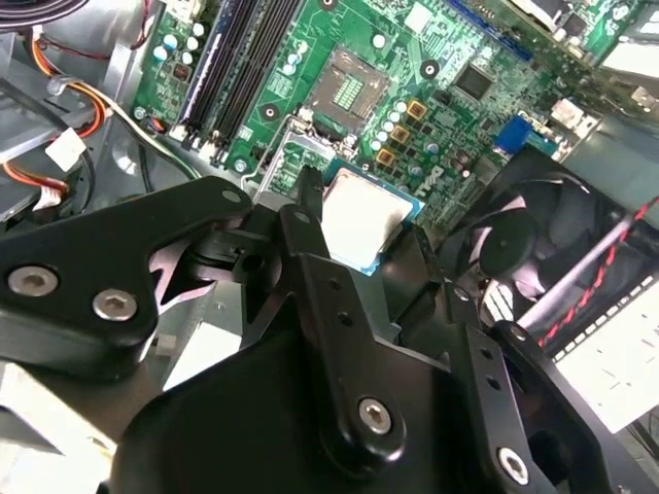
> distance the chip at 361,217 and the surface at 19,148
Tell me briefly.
That's roughly 0.159 metres.
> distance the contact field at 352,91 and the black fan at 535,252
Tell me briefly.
That's roughly 0.147 metres.
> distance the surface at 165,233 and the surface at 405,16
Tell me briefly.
That's roughly 0.220 metres.
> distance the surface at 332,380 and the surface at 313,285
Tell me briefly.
That's roughly 0.024 metres.
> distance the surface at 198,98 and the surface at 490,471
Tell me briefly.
That's roughly 0.244 metres.
